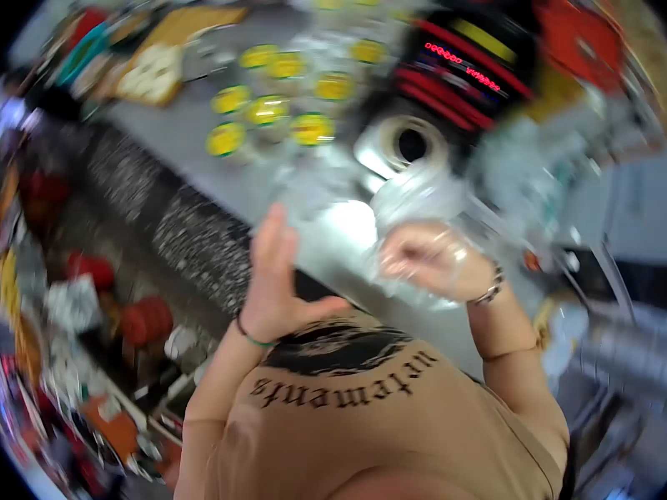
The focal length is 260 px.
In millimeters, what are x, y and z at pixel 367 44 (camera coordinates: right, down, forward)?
(72, -477, 447)

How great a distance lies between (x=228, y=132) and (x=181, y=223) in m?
1.168

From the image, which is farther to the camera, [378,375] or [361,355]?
[361,355]

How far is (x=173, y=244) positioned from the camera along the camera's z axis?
1.428m

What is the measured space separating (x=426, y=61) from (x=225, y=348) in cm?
49.0

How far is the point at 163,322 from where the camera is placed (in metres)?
1.307

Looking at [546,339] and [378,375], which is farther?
[546,339]

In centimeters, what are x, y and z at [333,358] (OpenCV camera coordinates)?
(-0.1, 11.8, 26.3)

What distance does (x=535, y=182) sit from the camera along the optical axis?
459 mm

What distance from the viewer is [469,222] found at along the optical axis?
0.608m

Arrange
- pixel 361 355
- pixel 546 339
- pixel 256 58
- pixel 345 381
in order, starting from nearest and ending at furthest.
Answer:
pixel 345 381 → pixel 361 355 → pixel 256 58 → pixel 546 339

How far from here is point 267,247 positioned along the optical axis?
22.0 centimetres

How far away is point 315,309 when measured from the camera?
0.255 metres

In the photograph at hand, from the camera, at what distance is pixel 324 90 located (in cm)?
47.5

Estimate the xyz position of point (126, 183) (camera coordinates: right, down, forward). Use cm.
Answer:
(-151.0, -48.8, 135.8)

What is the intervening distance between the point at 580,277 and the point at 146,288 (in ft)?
7.224

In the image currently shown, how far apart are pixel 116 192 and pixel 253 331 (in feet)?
6.251

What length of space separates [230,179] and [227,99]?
0.733 ft

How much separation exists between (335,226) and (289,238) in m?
0.405

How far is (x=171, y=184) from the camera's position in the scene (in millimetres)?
1417

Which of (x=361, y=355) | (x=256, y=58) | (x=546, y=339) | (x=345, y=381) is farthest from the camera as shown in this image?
(x=546, y=339)

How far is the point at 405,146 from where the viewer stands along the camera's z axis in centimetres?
66.3

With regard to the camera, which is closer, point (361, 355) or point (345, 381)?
point (345, 381)
